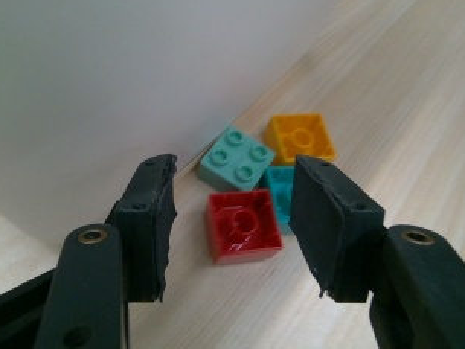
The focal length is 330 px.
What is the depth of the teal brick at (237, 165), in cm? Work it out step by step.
True span ≈ 3.0 cm
Edges: (210, 148), (258, 179)
Apparent span = √((258 - 210)² + (179 - 148)²) = 57 px
Depth = focal length × true span / apparent span = 330 × 3.0 / 57 = 17.4 cm
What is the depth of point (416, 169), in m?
0.22
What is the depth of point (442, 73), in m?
0.27
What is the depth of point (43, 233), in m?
0.14
